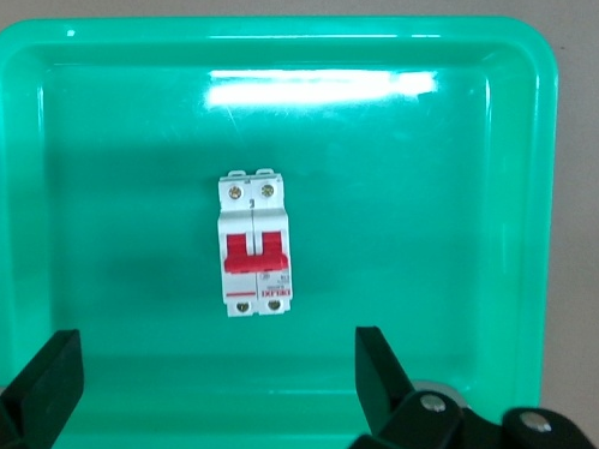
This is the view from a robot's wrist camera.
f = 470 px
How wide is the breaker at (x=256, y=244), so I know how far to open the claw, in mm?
It measures about 35 mm.
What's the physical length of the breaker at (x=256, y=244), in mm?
Somewhere around 78 mm.
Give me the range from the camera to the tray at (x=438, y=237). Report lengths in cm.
It's roughly 29.9 cm from the lens.
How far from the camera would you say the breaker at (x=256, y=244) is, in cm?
It's about 23.4 cm away.
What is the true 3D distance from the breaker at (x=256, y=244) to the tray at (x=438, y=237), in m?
About 0.136 m apart.
